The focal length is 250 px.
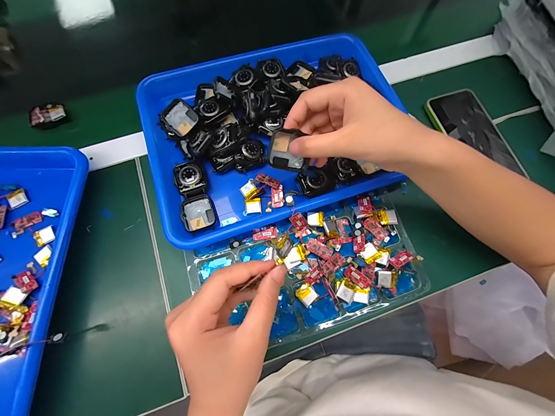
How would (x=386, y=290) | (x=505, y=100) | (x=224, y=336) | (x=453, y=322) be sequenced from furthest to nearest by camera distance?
1. (x=453, y=322)
2. (x=505, y=100)
3. (x=386, y=290)
4. (x=224, y=336)

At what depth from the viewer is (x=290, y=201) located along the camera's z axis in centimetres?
27.2

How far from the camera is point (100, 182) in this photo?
319 mm

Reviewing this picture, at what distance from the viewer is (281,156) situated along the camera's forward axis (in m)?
0.23

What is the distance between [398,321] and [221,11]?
111.5 centimetres

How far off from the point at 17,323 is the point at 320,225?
0.34 m

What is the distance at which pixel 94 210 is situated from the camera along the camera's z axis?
311mm

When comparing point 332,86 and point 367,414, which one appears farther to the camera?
point 367,414

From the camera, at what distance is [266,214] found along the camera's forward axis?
295mm

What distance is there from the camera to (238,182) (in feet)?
1.04

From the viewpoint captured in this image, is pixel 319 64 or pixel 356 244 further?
pixel 319 64

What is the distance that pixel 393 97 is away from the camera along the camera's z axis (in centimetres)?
32.8

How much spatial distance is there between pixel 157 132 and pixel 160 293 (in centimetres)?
19.9

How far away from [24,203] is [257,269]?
32.0cm

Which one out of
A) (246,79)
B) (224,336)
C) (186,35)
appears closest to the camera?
(224,336)

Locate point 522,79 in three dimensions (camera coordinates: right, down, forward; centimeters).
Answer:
(36.2, -19.0, 36.5)

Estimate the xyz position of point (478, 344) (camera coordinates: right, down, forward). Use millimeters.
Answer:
(446, 304, 548)

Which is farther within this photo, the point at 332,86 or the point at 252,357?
the point at 332,86

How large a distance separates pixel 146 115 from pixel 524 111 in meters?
0.53

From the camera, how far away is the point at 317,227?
29.8cm

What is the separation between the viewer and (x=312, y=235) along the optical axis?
0.937 feet

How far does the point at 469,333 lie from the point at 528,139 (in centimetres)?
44.2

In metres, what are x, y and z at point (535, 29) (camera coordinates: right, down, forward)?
(0.348, -0.241, 0.333)
